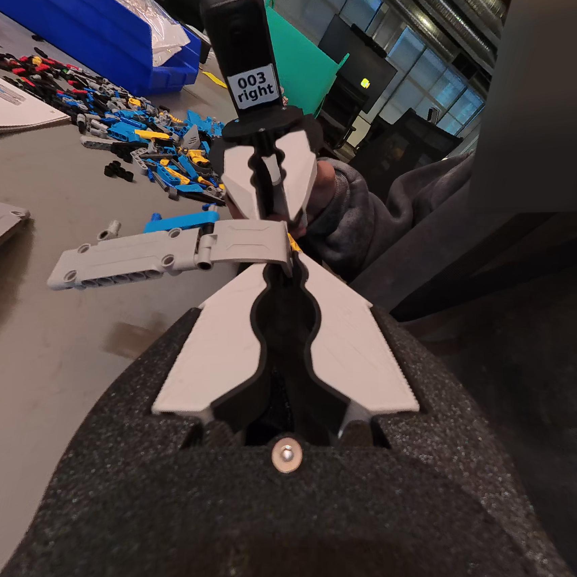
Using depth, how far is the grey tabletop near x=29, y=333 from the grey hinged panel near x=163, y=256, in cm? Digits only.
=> 10.0
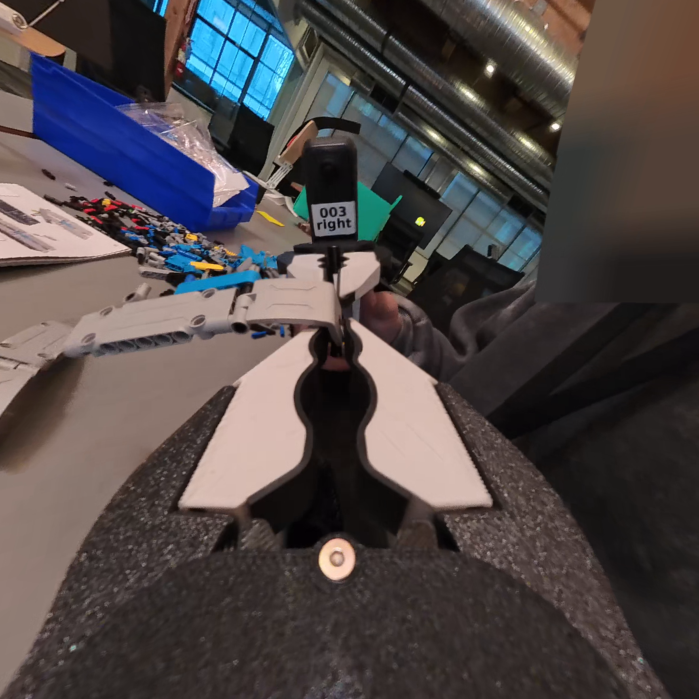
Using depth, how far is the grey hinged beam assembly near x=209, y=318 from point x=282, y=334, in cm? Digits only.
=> 26.6
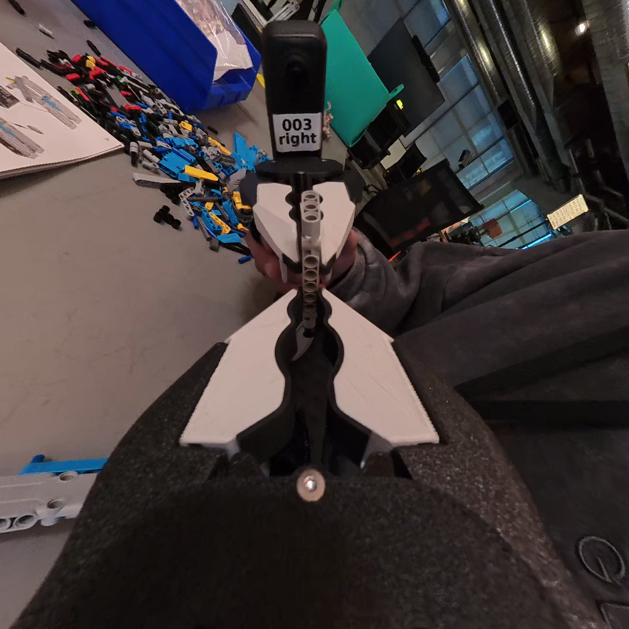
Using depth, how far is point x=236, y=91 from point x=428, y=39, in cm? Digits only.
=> 638.7
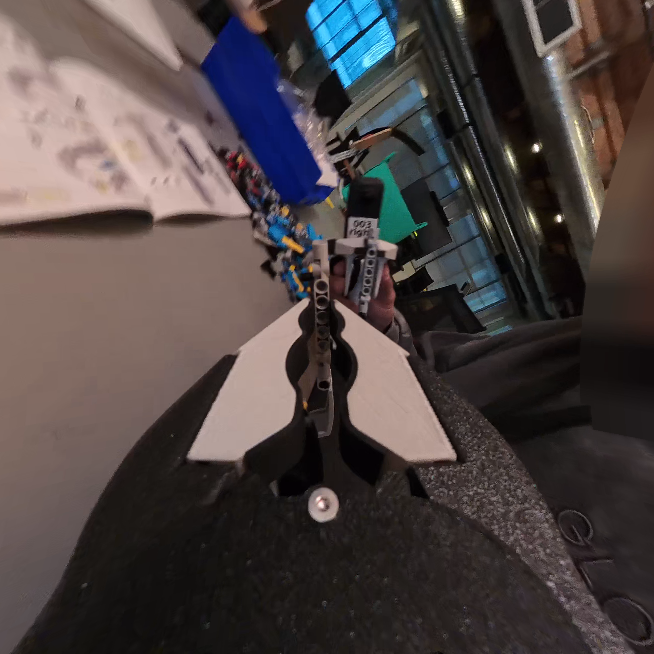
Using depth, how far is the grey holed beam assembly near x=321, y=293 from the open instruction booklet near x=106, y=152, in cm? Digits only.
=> 21.1
